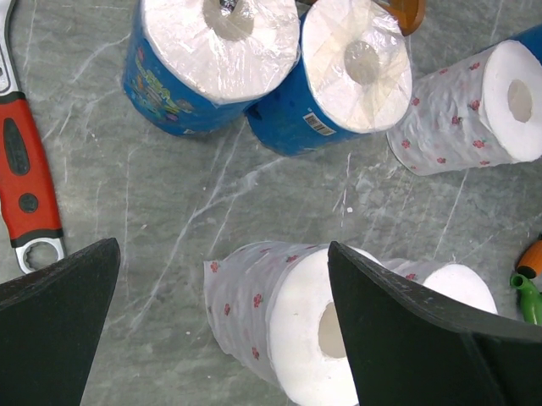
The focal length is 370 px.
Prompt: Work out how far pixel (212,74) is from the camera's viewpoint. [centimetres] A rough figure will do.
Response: 22 cm

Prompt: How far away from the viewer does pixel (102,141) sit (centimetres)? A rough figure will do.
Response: 28 cm

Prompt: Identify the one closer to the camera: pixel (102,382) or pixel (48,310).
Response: pixel (48,310)

